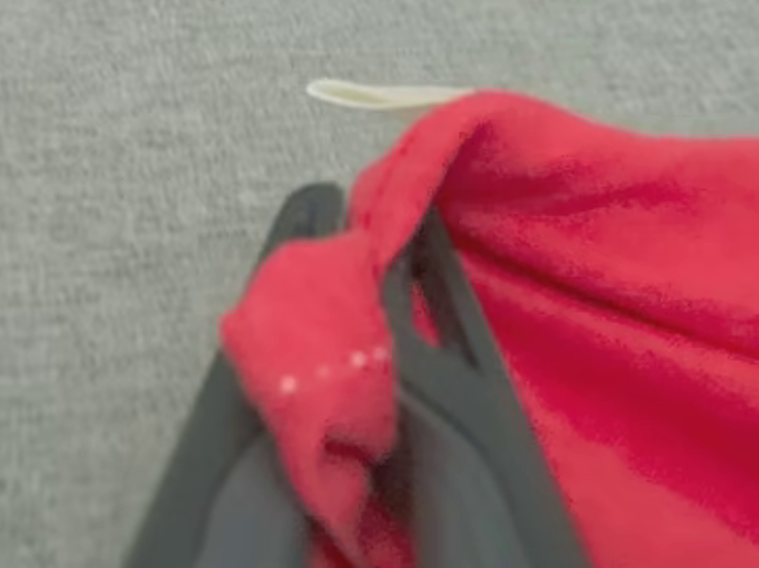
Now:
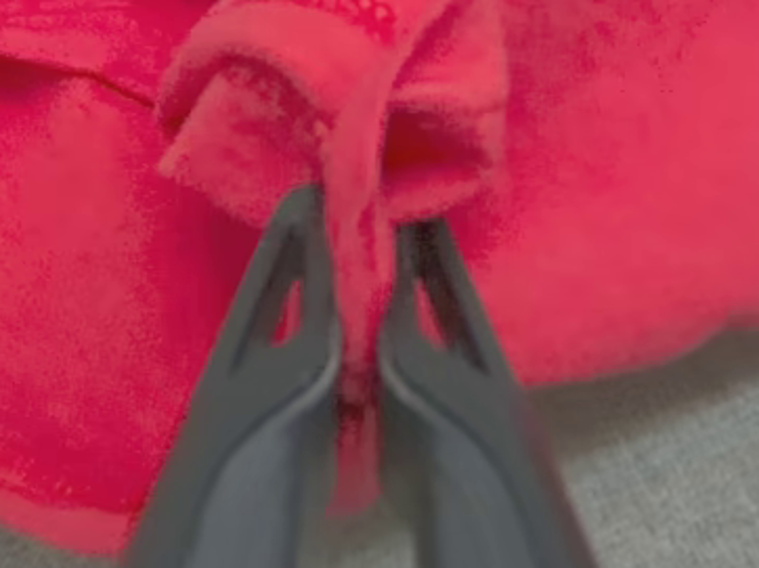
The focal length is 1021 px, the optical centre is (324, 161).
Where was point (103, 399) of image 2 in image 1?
out of view
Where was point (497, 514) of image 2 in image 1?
on the gripper
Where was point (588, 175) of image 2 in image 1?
out of view
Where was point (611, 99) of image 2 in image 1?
out of view
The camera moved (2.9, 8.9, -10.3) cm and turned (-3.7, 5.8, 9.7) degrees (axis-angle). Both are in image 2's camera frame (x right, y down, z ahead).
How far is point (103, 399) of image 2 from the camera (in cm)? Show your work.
Same point in image 1: out of view, so can't triangulate
Estimated depth ≈ 16.0 cm
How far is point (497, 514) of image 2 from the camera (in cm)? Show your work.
Same point in image 1: it moves with the camera, so can't triangulate
Estimated depth ≈ 6.9 cm
